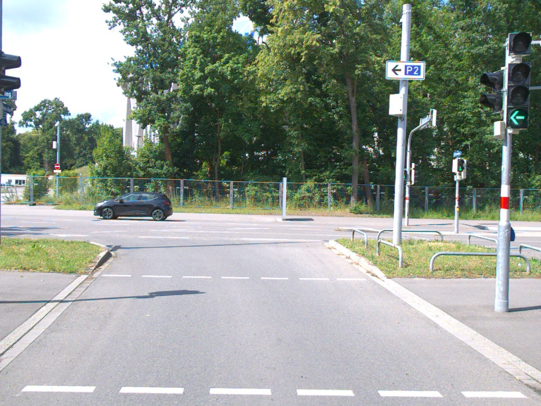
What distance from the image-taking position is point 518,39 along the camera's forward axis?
290 inches

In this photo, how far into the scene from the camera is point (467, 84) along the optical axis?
151 ft

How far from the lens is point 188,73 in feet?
133

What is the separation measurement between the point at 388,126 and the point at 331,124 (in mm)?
4515

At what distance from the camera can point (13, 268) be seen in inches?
408

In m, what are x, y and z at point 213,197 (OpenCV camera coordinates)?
(-4.31, -0.42, 44.18)

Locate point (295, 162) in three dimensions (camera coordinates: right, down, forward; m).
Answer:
(1.88, -2.91, 43.70)

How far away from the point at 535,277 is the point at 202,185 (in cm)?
3740

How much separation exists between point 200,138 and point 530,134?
26224 mm

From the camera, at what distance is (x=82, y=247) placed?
13.0 meters

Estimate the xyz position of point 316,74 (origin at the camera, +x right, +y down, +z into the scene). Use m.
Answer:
(3.38, -8.88, 42.19)

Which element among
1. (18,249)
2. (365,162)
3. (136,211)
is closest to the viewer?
(18,249)

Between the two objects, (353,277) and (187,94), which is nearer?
(353,277)

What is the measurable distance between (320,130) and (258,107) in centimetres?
489

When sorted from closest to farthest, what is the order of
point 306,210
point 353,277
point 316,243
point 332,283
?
point 332,283, point 353,277, point 316,243, point 306,210

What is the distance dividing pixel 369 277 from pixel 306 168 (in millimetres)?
34698

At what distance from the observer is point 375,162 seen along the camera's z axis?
146ft

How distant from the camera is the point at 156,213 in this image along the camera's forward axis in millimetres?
30306

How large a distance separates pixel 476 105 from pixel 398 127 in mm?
6610

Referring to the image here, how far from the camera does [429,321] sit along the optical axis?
7.19 m

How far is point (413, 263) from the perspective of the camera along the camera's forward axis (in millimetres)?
11601

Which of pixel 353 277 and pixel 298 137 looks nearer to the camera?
pixel 353 277

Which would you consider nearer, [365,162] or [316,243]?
[316,243]
